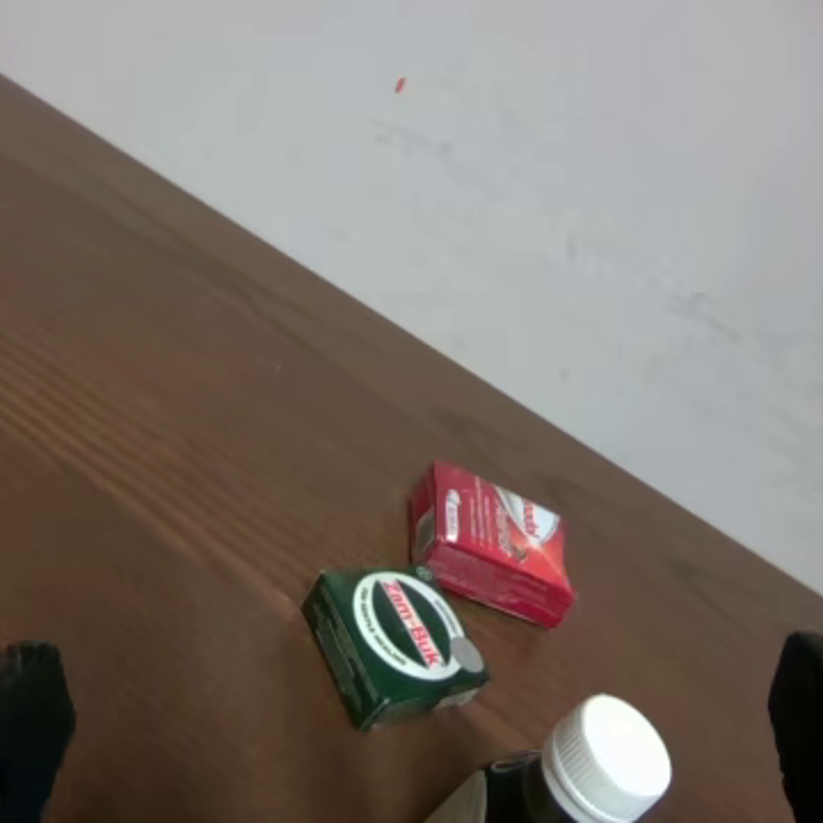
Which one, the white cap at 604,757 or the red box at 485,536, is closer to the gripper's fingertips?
The white cap.
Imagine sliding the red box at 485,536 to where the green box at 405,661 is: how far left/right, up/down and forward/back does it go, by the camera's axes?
Left by 4.1 cm, then down by 3.7 cm, then back by 8.3 cm.
